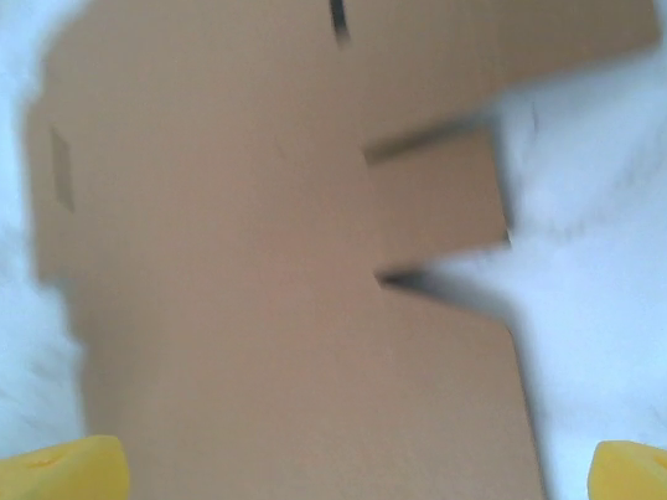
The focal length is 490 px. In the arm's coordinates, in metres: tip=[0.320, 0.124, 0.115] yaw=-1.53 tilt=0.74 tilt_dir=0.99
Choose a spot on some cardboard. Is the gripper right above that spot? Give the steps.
Cardboard: pixel (310, 416)
Going straight down, the gripper lands at: (533, 367)
Offset right in the image ≈ -0.110 m
Offset up in the image ≈ -0.039 m
Image right, in the arm's axes = (cos(yaw), sin(yaw)) = (cos(-1.53), sin(-1.53)) = (0.041, -0.999)
Image up, in the arm's axes = (-sin(yaw), cos(yaw)) = (0.999, 0.041)
Move = offset right × image right + offset up × image up = -0.110 × (0.041, -0.999) + (-0.039) × (0.999, 0.041) = (-0.043, 0.108) m
New position = tip + move = (0.320, 0.124) + (-0.043, 0.108) = (0.277, 0.232) m
Length of the move = √((-0.043)² + 0.108²) = 0.116 m
Lined up (within 0.02 m)? 0.116 ≥ 0.02, so no
